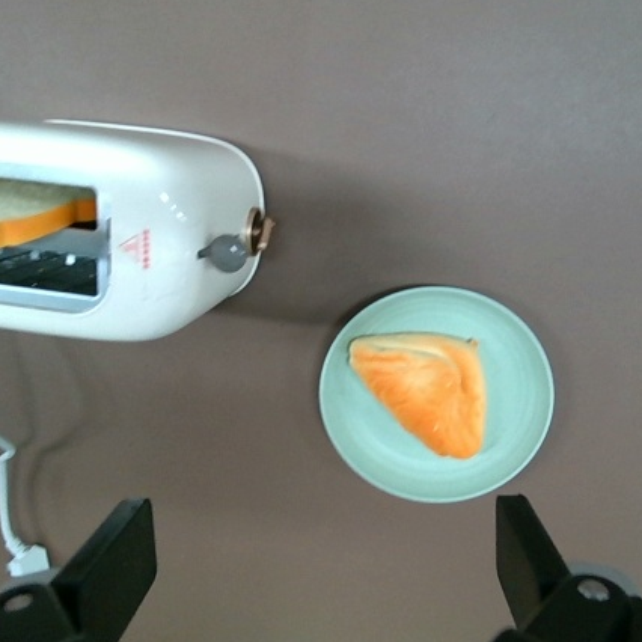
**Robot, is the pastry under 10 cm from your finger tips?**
No.

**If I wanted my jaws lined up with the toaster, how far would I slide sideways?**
Estimate: 10.9 cm to the left.

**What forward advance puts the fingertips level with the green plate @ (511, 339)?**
Something like 33.6 cm.

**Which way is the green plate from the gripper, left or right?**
Hmm, right.

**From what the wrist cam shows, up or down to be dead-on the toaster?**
It's up.

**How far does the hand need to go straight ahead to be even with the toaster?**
About 19.5 cm, forward only.

